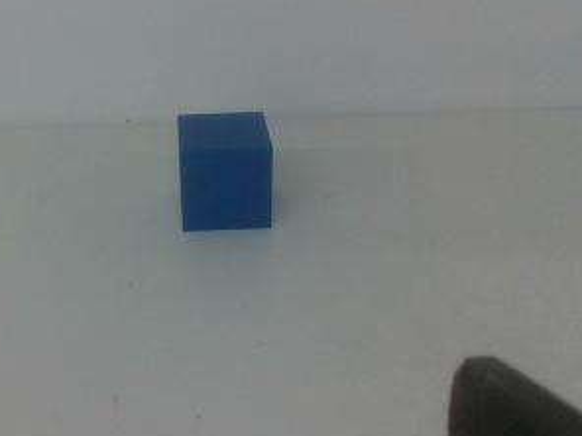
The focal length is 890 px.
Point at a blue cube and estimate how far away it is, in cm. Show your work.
Pixel: (225, 138)
Edges: (224, 115), (228, 229)
Span in the image = √((228 − 224)² + (229 − 115)²) = 114 px
Actual span ≈ 6.7 cm
Distance from the camera = focal length × actual span ÷ span in the image = 890 × 6.7 ÷ 114 = 52.3 cm
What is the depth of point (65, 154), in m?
0.614
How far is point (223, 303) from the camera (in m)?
0.441
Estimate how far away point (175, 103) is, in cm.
63.9
